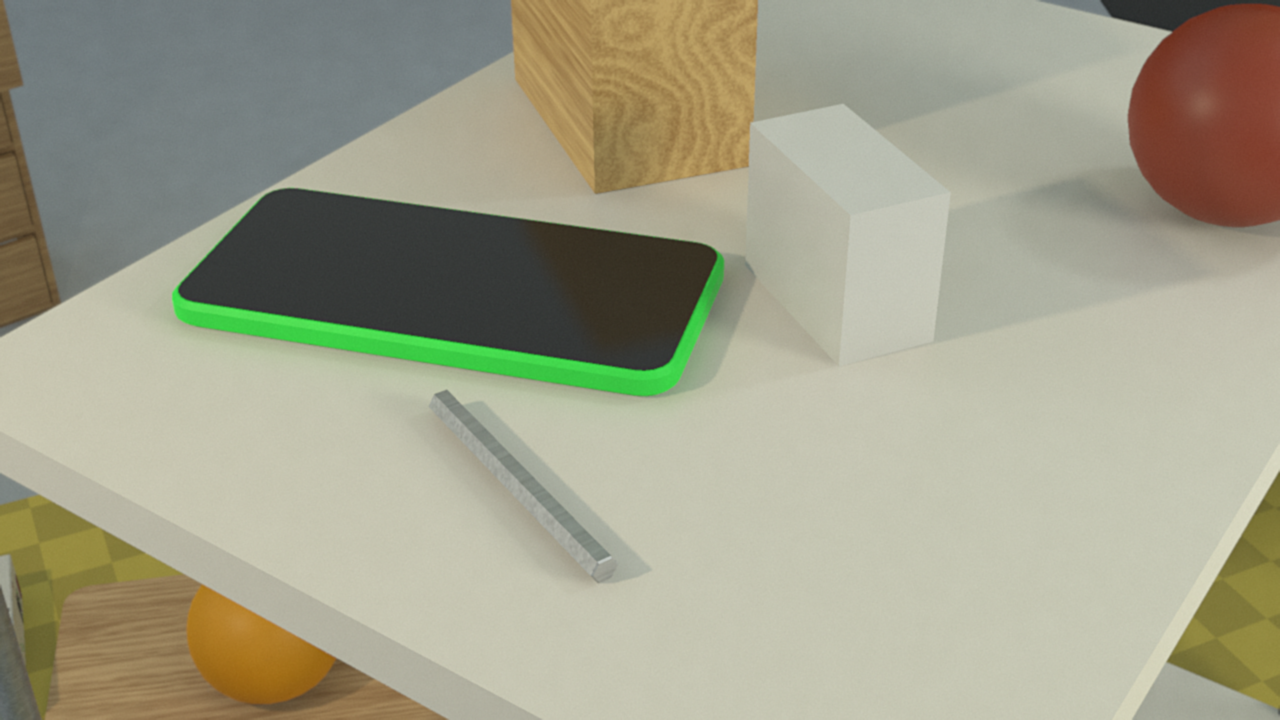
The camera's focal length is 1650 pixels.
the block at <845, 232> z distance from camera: 42.5 centimeters
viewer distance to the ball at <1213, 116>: 46.8 centimeters
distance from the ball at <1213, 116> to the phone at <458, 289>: 22.0 centimeters
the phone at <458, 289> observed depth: 46.5 centimeters
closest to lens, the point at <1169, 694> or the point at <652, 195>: the point at <652, 195>
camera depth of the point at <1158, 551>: 38.5 centimeters
